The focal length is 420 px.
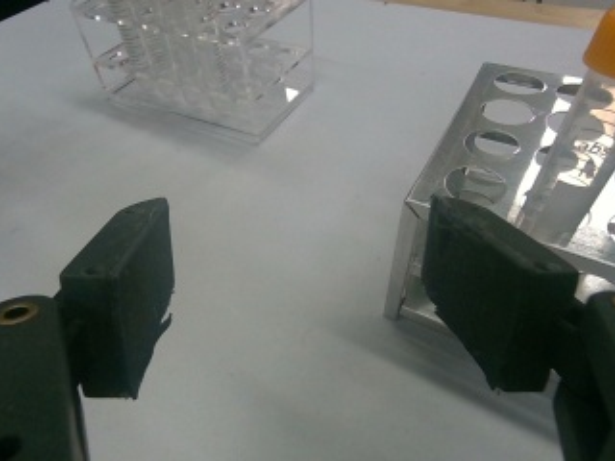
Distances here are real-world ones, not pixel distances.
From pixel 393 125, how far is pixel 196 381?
0.207 metres

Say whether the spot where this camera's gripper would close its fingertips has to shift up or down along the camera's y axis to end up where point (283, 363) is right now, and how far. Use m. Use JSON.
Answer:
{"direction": "down", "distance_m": 0.051}

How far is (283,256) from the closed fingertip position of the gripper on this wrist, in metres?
0.107

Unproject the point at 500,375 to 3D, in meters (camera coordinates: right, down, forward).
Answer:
(0.036, 0.027, 0.081)

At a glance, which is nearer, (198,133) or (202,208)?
(202,208)

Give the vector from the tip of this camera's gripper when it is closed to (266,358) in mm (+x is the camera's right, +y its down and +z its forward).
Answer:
(-16, 49, 69)

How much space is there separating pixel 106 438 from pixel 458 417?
0.138 m

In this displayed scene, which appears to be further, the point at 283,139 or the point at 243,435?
the point at 283,139

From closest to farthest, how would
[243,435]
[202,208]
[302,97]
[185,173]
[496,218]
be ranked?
[496,218] < [243,435] < [202,208] < [185,173] < [302,97]

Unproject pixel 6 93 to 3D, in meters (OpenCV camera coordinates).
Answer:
(-0.268, -0.123, 0.347)

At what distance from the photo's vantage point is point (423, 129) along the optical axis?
11.27 inches

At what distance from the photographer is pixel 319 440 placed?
0.159 metres

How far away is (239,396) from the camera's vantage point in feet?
0.558

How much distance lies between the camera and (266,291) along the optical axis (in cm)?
20.4

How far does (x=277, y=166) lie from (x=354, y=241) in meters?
0.077

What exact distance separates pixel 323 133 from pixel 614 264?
0.198 meters

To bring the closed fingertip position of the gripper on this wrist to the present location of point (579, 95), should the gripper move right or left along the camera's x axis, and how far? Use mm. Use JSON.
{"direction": "right", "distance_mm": 70}

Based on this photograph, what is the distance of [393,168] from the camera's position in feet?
0.859

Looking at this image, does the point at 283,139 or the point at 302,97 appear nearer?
the point at 283,139

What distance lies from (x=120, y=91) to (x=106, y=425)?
270 millimetres

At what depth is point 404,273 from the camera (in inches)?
6.51

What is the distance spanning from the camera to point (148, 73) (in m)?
0.292

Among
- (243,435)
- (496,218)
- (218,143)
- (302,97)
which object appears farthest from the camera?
(302,97)

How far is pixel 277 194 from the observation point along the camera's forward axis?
0.819 feet

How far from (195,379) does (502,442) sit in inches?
4.76

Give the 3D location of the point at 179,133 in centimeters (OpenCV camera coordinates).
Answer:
(-9.3, -7.1, 29.6)

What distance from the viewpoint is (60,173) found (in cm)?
26.9
